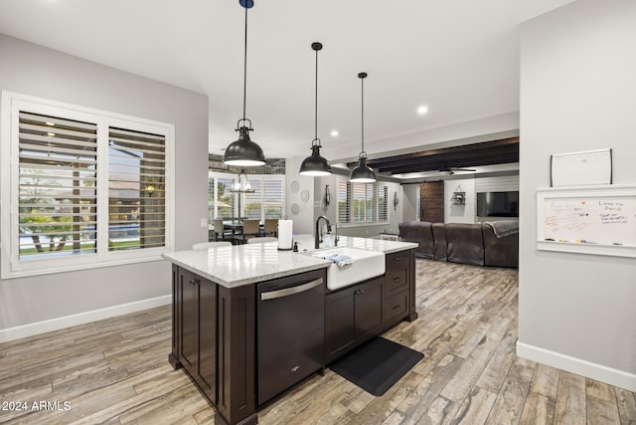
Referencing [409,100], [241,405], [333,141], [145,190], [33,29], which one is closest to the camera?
[241,405]

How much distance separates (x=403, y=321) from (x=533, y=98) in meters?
2.53

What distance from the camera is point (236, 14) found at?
2.28 m

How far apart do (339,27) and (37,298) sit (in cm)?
396

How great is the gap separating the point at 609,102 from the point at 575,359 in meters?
1.97

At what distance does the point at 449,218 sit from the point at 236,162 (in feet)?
32.8

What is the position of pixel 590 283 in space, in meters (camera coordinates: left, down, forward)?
(-2.07, 0.54, 2.08)

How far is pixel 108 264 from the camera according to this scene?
3.17 metres

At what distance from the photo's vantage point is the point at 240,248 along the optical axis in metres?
2.77

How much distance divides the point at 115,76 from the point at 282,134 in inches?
128

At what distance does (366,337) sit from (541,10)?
313 cm

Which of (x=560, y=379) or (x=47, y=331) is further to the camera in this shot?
(x=47, y=331)

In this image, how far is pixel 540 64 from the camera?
2.25 metres

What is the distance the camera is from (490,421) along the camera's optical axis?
1.68 metres

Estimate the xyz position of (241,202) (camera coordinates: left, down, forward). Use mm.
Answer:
(2317, -303, 8336)

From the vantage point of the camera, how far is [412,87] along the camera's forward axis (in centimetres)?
364

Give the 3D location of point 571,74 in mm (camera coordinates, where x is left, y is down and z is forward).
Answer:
(-1969, -1071, 2121)

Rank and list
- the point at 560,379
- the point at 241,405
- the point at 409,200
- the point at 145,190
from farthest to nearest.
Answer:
the point at 409,200 → the point at 145,190 → the point at 560,379 → the point at 241,405

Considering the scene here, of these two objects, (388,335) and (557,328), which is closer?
(557,328)

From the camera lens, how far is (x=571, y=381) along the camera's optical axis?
206cm

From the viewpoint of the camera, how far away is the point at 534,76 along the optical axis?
2281 mm

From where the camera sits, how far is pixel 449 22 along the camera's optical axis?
2.37 metres

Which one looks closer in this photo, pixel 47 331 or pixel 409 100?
pixel 47 331
